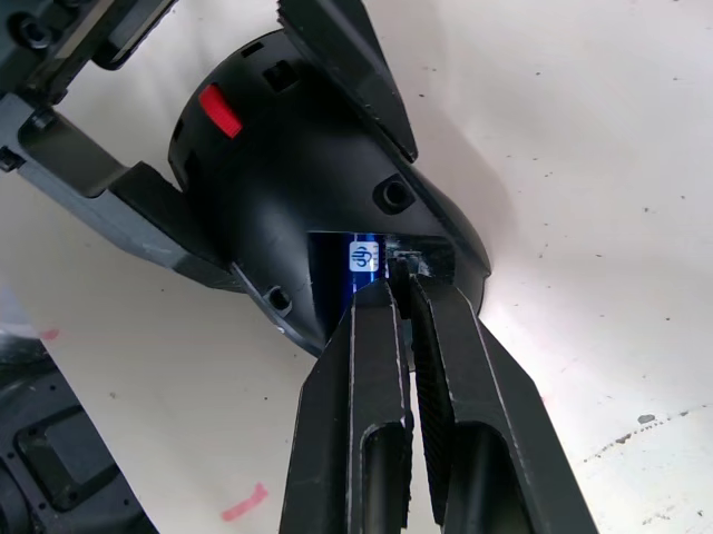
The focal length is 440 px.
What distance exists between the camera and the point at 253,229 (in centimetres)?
11.4

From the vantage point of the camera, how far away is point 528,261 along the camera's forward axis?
0.401 ft

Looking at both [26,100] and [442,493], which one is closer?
[442,493]

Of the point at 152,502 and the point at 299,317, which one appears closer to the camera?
the point at 299,317

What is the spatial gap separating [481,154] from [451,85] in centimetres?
2.2

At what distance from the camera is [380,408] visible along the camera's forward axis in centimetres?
6.0

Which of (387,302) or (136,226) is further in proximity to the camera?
(136,226)

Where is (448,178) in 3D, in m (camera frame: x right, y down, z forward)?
(0.027, -0.025, 0.127)

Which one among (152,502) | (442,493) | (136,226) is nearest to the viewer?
(442,493)

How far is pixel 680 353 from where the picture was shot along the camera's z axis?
0.114 metres

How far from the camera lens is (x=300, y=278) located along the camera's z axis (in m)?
0.110

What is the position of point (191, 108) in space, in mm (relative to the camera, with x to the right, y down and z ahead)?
(-47, -45, 126)

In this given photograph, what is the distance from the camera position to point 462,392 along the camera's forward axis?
2.44 inches

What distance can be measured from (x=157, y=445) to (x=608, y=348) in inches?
5.94

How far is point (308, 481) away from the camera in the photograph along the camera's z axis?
5.5cm

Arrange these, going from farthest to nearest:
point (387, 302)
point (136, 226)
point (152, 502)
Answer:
point (152, 502), point (136, 226), point (387, 302)

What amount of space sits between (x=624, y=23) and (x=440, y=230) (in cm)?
7.4

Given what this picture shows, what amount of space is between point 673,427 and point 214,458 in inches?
5.53

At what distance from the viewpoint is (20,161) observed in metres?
0.099

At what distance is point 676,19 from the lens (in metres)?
0.109

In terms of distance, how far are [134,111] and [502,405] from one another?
15.1 centimetres

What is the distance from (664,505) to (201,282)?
14.1 cm

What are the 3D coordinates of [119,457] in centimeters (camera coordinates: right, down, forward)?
(-8.6, 7.1, 15.9)
